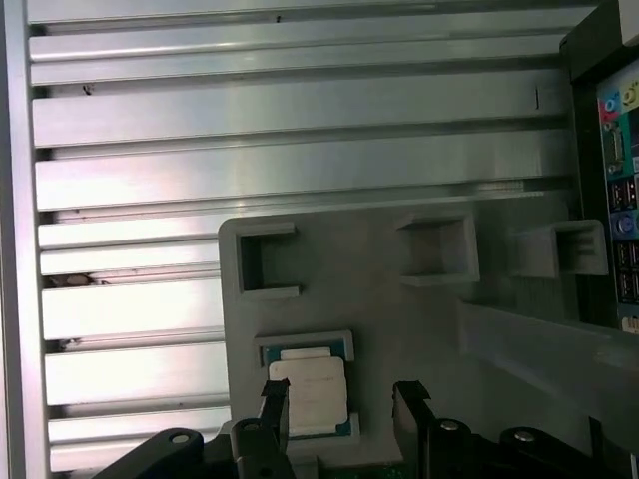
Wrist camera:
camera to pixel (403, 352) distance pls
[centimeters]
23.8 centimeters
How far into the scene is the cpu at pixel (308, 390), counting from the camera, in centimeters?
22.1 centimeters
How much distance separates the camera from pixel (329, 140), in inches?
9.8 inches
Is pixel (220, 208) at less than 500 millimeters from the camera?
yes
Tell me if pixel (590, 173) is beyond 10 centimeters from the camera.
yes
